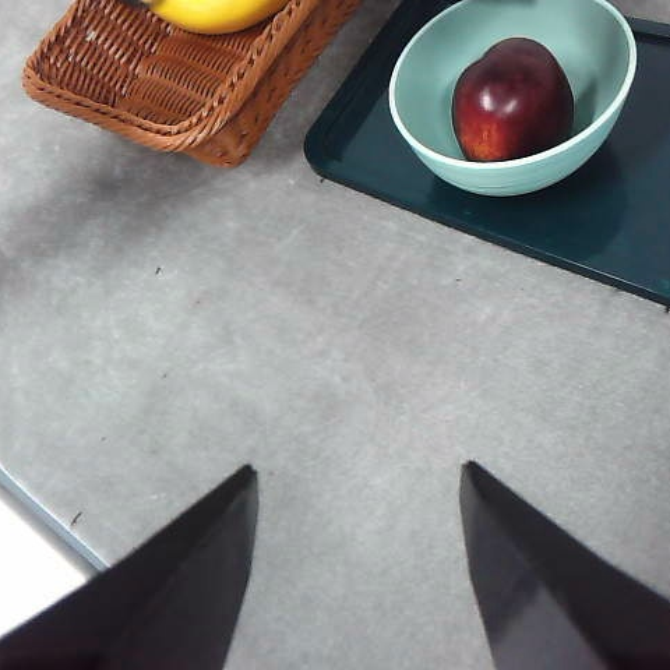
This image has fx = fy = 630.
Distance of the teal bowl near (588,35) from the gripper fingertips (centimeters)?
30cm

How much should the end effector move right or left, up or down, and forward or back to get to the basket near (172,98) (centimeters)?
14cm to the left, 7cm up and 39cm forward

